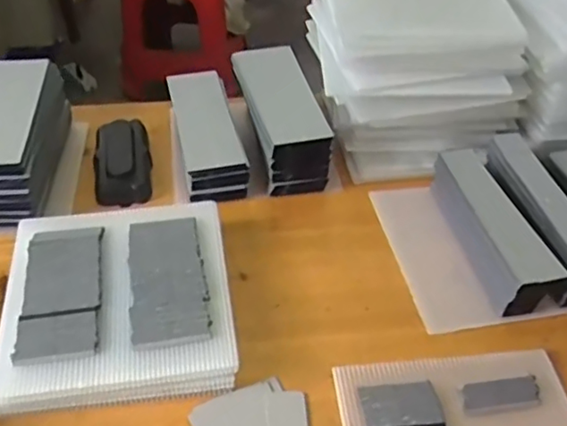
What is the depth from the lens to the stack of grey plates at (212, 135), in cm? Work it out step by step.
Edges: (197, 73), (222, 200)
Real span across the line of sight ≈ 12.6 cm
Span in the image = √((222 - 197)² + (200 - 73)²) = 129 px
Focal length ≈ 610 px
Distance from the camera = focal length · real span / span in the image = 610 · 12.6 / 129 = 59.6 cm
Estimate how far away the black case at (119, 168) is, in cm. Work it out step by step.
Edges: (122, 119), (122, 207)
Real span across the line of sight ≈ 8.3 cm
Span in the image = 207 - 119 = 88 px
Distance from the camera = focal length · real span / span in the image = 610 · 8.3 / 88 = 57.5 cm
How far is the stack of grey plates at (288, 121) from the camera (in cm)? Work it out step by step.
Edges: (268, 48), (309, 192)
Real span across the line of sight ≈ 14.2 cm
Span in the image = √((309 - 268)² + (192 - 48)²) = 150 px
Distance from the camera = focal length · real span / span in the image = 610 · 14.2 / 150 = 57.7 cm
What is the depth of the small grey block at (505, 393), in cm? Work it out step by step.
Edges: (463, 399), (539, 388)
Real span across the line of sight ≈ 5.2 cm
Span in the image = √((539 - 463)² + (399 - 388)²) = 77 px
Distance from the camera = focal length · real span / span in the image = 610 · 5.2 / 77 = 41.2 cm
